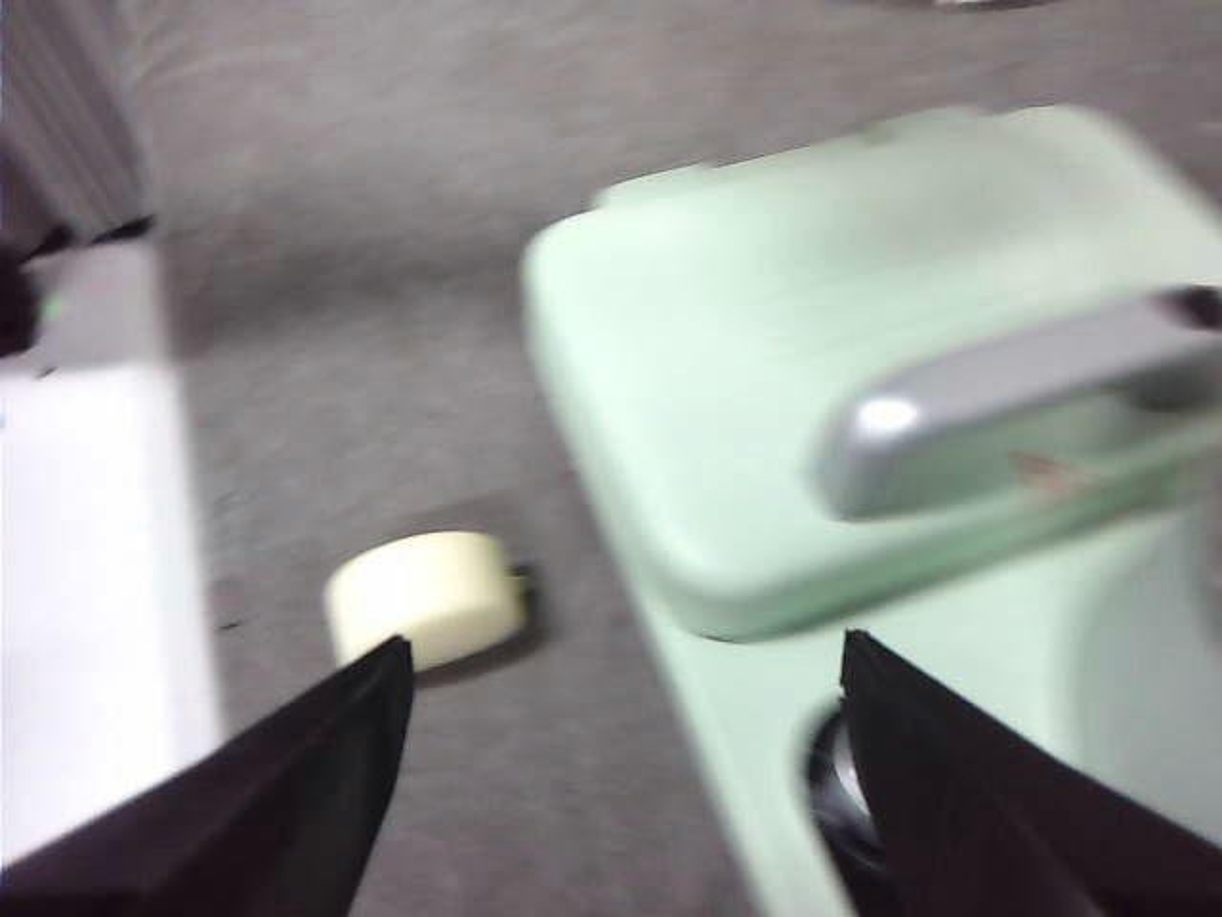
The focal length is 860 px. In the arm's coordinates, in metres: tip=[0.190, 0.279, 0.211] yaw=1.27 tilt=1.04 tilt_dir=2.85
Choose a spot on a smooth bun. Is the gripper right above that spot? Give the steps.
Smooth bun: pixel (422, 598)
Spot straight below the gripper: below the image
Offset right in the image ~ -0.070 m
Offset up in the image ~ 0.086 m
Image right, in the arm's axes = (cos(yaw), sin(yaw)) = (cos(1.27), sin(1.27)) = (0.296, 0.955)
Image up, in the arm's axes = (-sin(yaw), cos(yaw)) = (-0.955, 0.296)
Move = offset right * image right + offset up * image up = -0.070 * (0.296, 0.955) + 0.086 * (-0.955, 0.296) = (-0.103, -0.041) m
New position = tip + move = (0.190, 0.279) + (-0.103, -0.041) = (0.087, 0.238) m
Length of the move = sqrt((-0.103)**2 + (-0.041)**2) = 0.111 m
Lined up (within 0.02 m)? 0.111 >= 0.02, so no
